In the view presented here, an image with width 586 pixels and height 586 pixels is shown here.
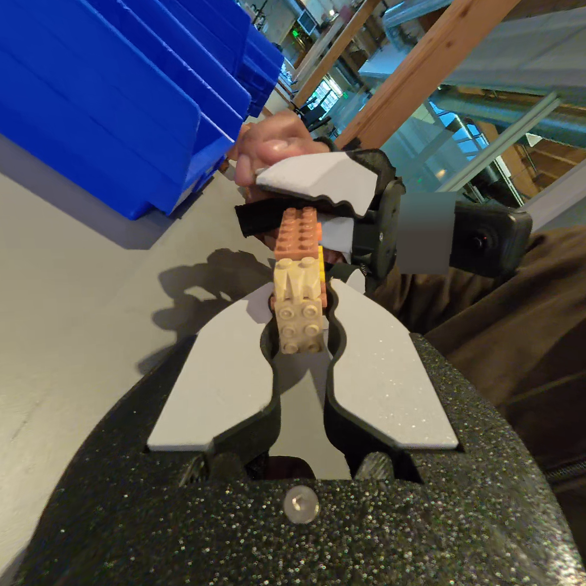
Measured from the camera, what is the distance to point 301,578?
40 mm

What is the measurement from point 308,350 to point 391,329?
0.101 ft

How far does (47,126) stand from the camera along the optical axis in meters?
0.193

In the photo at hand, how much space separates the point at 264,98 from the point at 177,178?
58.8 cm

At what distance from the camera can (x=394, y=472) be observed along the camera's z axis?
63 millimetres

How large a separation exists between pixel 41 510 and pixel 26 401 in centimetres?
4.2

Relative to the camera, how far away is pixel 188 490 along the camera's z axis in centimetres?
5.1

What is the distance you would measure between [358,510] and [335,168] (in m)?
0.138

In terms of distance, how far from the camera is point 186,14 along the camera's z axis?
492 millimetres

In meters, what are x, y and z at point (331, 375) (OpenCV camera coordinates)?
(0.011, 0.022, 0.078)

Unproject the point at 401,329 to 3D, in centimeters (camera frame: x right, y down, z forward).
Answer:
(3.6, 1.2, 9.5)

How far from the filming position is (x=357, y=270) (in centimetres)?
19.6

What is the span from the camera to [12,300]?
0.465 ft

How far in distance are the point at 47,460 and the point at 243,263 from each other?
0.219 metres

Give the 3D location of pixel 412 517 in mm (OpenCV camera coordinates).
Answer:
(20, 37, 46)

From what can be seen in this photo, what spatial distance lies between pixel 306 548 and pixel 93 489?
0.042 m

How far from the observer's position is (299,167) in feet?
0.435

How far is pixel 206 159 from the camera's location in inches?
10.79
